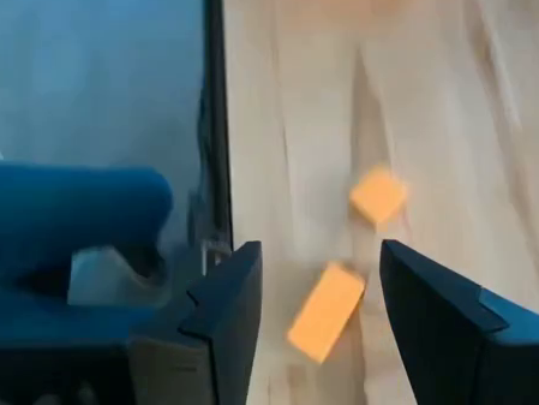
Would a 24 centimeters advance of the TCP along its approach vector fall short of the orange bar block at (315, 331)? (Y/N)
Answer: N
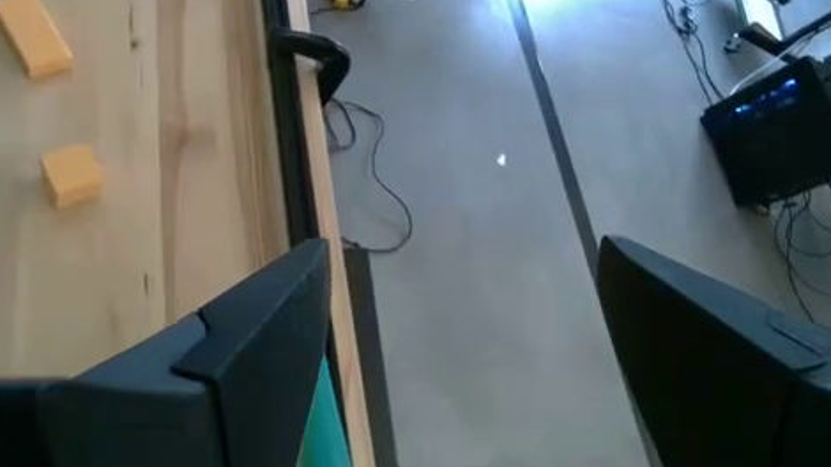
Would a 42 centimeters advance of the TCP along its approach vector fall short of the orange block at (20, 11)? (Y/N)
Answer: N
